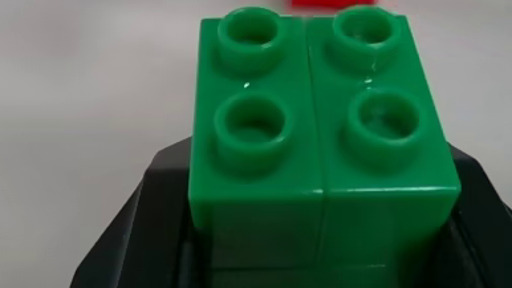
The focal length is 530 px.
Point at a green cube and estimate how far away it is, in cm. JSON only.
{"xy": [256, 181], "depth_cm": 6.5}
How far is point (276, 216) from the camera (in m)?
0.066
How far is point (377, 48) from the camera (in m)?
0.075
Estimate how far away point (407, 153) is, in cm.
6.5
